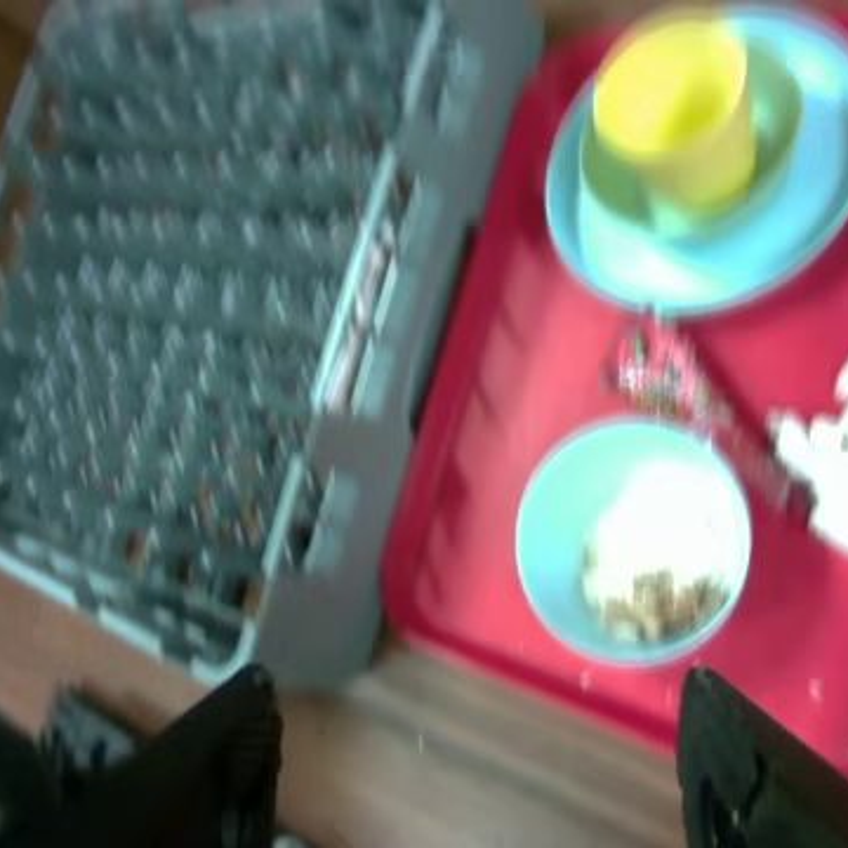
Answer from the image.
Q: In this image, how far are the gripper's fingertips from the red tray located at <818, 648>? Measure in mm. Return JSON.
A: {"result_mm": 319}
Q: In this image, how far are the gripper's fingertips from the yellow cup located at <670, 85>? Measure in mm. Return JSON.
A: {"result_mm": 353}
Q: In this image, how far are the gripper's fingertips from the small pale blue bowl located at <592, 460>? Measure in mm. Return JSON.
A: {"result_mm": 324}
